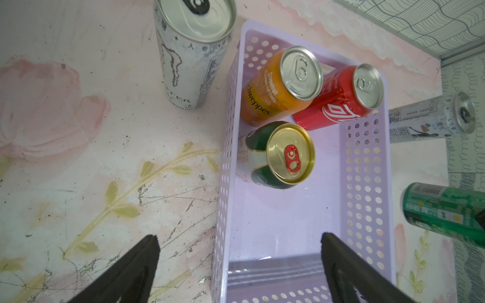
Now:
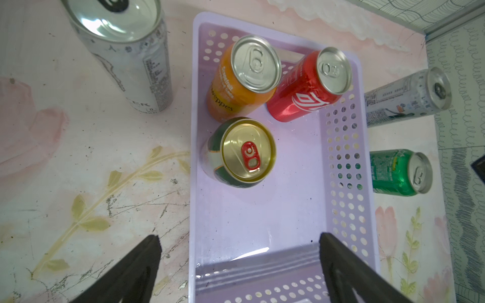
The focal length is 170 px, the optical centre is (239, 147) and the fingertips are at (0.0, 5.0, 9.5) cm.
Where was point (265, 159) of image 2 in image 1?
[304, 163]
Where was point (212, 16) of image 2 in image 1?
[258, 24]
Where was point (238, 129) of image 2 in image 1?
[281, 132]
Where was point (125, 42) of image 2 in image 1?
[204, 41]
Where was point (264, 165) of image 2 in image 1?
[303, 169]
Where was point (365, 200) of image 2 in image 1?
[384, 214]
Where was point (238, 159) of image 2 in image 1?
[281, 160]
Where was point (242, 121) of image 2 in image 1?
[286, 125]
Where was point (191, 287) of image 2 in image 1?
[224, 279]
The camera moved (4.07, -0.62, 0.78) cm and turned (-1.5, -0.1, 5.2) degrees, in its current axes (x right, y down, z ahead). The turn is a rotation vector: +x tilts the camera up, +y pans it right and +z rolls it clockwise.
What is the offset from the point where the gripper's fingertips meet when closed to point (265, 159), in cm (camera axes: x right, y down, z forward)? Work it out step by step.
In image 1: (304, 163)
Lens distortion: small
Corrected for the turn = (304, 163) rotated by (1.5, 0.1, -5.2) degrees = (305, 153)
Parallax in x = 305 - 265 = 40 px
Pixels from centre = 305 - 239 = 66 px
Depth = (focal length * move right - pixels from centre * move ahead) / parallax = (170 * 4.07 - 66 * 0.78) / 40 = (691.9 - 51.48) / 40 = 640.42 / 40 = 16.0 cm
Right of the camera = (x - centre x) * depth / focal length = (265 - 239) * 16.0 / 170 = 2.4 cm
Down from the camera = (y - centre y) * depth / focal length = (159 - 147) * 16.0 / 170 = 1.1 cm
Offset = (right, down, depth) - fingertips = (2.4, 1.1, 16.0) - (0.0, 5.0, 9.5) = (2.4, -3.9, 6.5) cm
Between the fingers? no
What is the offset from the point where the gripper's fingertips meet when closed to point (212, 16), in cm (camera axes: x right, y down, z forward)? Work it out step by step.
In image 1: (258, 24)
Lens distortion: small
Corrected for the turn = (258, 24) rotated by (1.5, 0.1, -5.2) degrees = (247, 16)
Parallax in x = 247 - 212 = 35 px
Pixels from centre = 247 - 239 = 8 px
Depth = (focal length * move right - pixels from centre * move ahead) / parallax = (170 * 4.07 - 8 * 0.78) / 35 = (691.9 - 6.24) / 35 = 685.66 / 35 = 19.6 cm
Right of the camera ~ -3.1 cm
Down from the camera ~ -14.2 cm
Offset = (right, down, depth) - fingertips = (-3.1, -14.2, 19.6) - (0.0, 5.0, 9.5) = (-3.1, -19.2, 10.1) cm
Between the fingers? no
